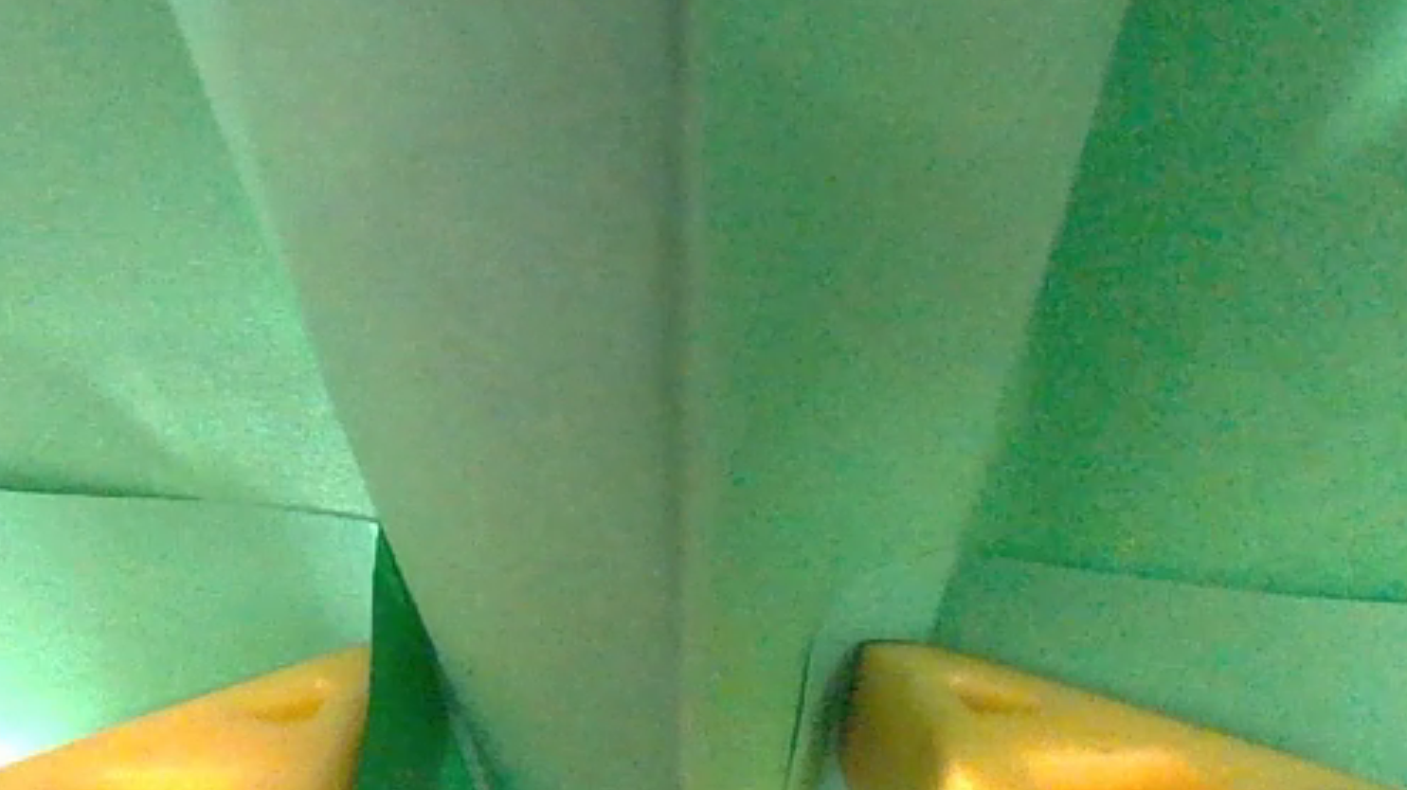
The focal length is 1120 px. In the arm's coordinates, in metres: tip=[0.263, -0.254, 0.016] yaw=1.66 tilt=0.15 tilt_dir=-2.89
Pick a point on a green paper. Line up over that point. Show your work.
Green paper: pixel (66, 618)
Spot straight below the gripper: (639, 698)
Gap right in the image ≈ -0.049 m
Gap up in the image ≈ 0.006 m
Image right, in the arm's axes = (cos(yaw), sin(yaw)) = (cos(1.66), sin(1.66)) = (-0.089, 0.996)
Image up, in the arm's axes = (-sin(yaw), cos(yaw)) = (-0.996, -0.089)
Move = gap right * image right + gap up * image up = -0.049 * (-0.089, 0.996) + 0.006 * (-0.996, -0.089) = (-0.002, -0.049) m
Target = tip + move = (0.263, -0.254) + (-0.002, -0.049) = (0.261, -0.303) m
Distance to move = sqrt((-0.002)^2 + (-0.049)^2) = 0.049 m
Lined up to begin with (within 0.02 m)? 0.049 >= 0.02, so no
